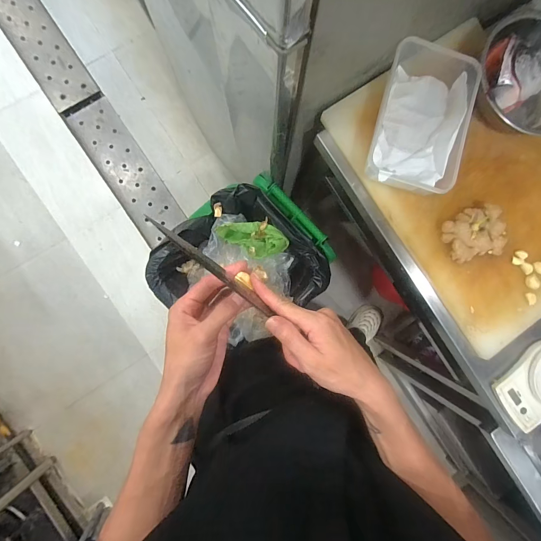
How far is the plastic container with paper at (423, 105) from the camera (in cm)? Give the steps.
Endpoints: (441, 45), (405, 189)
Physical size: about 28.2 cm
Apparent size = sqrt((441 - 405)^2 + (189 - 45)^2) = 148 px
Focal length: about 320 px
Distance = focal length * physical size / apparent size = 320 * 28.2 / 148 = 61.0 cm
